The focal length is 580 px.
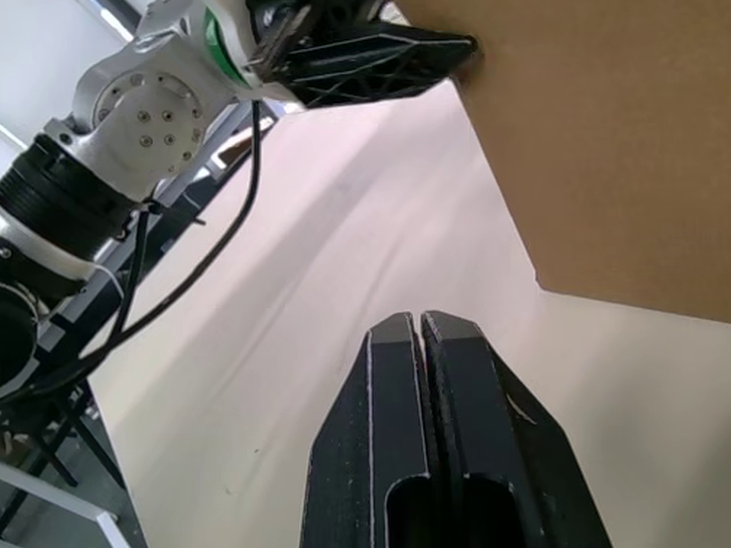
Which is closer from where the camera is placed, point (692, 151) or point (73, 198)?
point (692, 151)

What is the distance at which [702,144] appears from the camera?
0.445 ft

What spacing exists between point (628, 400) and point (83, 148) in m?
0.25

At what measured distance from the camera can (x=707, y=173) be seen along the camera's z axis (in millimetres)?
141

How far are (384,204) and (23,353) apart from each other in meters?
0.23

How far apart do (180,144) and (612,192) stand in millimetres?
198

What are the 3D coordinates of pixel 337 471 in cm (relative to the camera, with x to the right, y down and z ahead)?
(-0.3, 2.3, 6.5)

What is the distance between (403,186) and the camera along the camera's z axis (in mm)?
382

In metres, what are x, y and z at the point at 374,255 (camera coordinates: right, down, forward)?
(0.005, -0.011, 0.346)

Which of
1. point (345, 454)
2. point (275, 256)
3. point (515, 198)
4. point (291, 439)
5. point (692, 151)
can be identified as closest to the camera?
point (345, 454)

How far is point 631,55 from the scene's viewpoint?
13.1 cm

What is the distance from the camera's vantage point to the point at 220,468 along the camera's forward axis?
1.008 ft

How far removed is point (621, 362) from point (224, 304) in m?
0.33

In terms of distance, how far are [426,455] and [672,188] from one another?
0.12m

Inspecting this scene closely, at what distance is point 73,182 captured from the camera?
0.27m

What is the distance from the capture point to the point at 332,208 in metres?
0.44

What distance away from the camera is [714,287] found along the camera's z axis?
167mm

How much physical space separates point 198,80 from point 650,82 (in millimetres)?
204

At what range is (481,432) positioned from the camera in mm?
65

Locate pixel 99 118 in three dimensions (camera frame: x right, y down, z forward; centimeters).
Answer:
(-12.0, -7.0, 26.0)

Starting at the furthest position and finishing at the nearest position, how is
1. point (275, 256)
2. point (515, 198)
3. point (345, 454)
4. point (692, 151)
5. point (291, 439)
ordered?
point (275, 256)
point (291, 439)
point (515, 198)
point (692, 151)
point (345, 454)

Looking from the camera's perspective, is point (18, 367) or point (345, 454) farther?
point (18, 367)

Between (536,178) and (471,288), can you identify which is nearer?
(536,178)
